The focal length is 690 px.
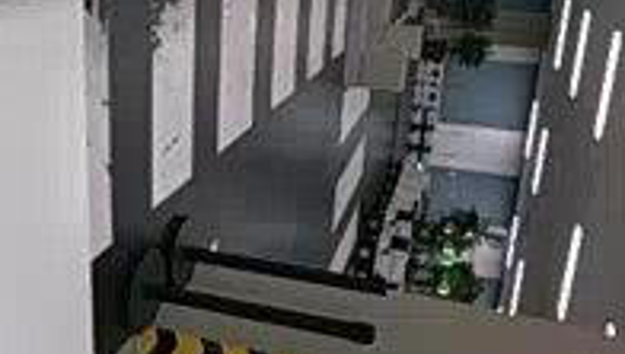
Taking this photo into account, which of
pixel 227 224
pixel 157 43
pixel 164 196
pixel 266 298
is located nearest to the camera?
pixel 157 43

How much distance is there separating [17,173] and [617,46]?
8595 mm

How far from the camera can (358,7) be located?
6648mm

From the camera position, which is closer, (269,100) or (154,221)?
(154,221)

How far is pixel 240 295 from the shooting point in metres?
3.182

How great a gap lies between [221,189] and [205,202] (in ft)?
0.690

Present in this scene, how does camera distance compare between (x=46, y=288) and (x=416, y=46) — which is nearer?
(x=46, y=288)

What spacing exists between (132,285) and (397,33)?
20.581ft

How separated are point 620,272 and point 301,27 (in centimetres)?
395.2

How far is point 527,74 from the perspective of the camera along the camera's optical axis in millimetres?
14278

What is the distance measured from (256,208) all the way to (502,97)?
11.172 m

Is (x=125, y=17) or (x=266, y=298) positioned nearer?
(x=125, y=17)

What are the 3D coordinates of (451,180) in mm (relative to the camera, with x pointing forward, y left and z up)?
(15030, -2805, -48)

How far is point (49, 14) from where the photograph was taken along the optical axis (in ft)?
1.673

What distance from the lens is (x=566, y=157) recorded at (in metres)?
10.265

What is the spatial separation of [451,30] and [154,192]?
41.057 feet

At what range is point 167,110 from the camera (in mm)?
2644

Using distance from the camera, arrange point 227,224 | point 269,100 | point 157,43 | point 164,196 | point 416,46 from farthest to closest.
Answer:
point 416,46 > point 269,100 > point 227,224 > point 164,196 > point 157,43

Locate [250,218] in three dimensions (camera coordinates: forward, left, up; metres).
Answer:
(4.092, 0.379, -0.243)

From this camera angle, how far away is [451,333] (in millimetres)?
2961

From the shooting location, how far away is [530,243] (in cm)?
1217.4

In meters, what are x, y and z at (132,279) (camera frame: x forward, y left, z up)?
(2.516, 0.671, -0.379)

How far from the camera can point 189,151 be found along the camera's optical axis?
9.664 ft
